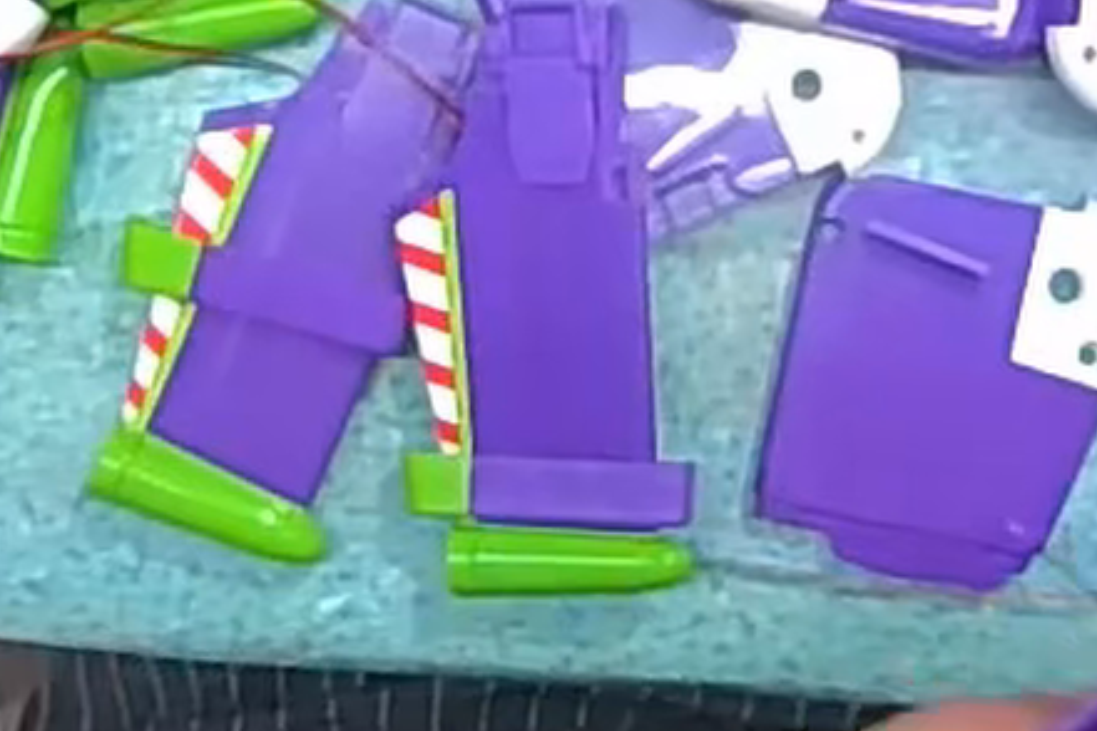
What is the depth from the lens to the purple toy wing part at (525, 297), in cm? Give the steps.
Edge pixels: (525, 5), (551, 595)
Physical size across the line of sight ≈ 9.0 cm
Size in pixels = sqrt((551 - 525)^2 + (595 - 5)^2) = 591 px
Focal length ≈ 1980 px
Depth = focal length * physical size / size in pixels = 1980 * 9.0 / 591 = 30.2 cm
